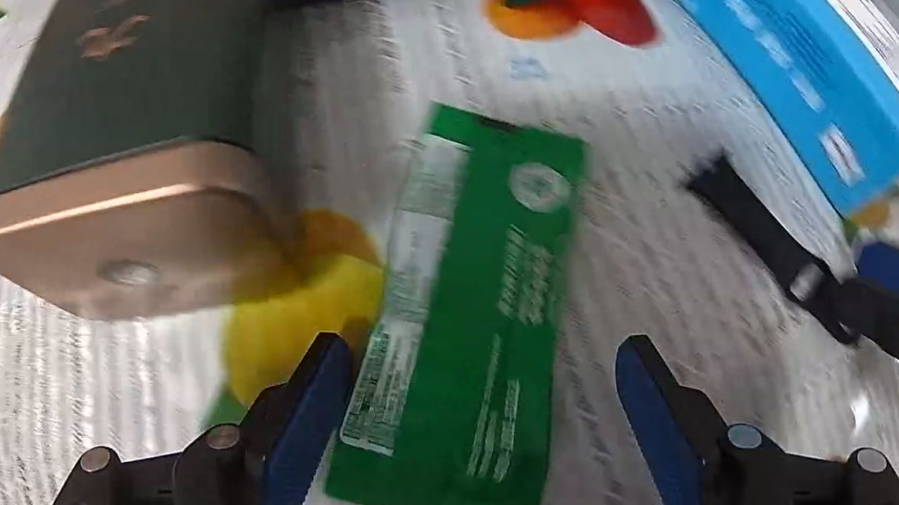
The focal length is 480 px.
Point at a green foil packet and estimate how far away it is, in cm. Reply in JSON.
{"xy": [484, 302], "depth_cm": 12.8}
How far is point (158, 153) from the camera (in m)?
0.071
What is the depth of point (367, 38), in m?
0.171
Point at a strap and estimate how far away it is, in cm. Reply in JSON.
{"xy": [754, 201], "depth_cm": 16.3}
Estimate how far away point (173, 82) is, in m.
0.078
